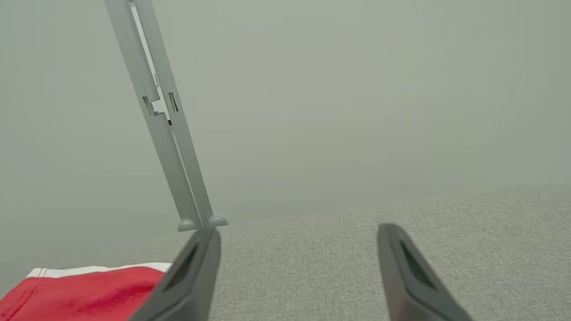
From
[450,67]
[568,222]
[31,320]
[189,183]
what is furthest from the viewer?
[189,183]

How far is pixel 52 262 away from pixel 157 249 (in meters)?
0.148

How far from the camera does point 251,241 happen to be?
17.37 inches

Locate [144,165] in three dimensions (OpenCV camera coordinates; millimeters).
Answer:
(-288, 12, 813)

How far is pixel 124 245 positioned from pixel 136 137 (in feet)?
1.127

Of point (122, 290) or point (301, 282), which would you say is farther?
point (301, 282)

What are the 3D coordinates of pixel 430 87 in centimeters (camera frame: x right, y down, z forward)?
(26.0, -13.0, 72.8)

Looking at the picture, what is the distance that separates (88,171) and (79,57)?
22.6cm

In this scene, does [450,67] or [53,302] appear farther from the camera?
[450,67]

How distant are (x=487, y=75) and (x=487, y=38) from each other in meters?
0.062

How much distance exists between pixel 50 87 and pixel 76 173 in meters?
0.178

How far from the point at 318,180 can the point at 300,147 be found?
77 mm

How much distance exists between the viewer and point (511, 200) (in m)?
0.449

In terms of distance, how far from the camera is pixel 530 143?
0.749 meters

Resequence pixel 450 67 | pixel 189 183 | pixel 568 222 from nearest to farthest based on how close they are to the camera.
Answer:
pixel 568 222
pixel 450 67
pixel 189 183

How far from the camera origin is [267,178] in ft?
2.641

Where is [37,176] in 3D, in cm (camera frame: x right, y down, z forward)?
(-52.6, 3.5, 83.0)

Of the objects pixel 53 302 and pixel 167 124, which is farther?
pixel 167 124

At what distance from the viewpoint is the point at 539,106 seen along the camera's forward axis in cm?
72.7

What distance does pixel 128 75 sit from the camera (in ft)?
2.478

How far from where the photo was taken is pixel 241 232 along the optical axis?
0.473 metres

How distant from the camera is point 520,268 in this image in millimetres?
322

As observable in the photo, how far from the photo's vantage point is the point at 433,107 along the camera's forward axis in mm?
739
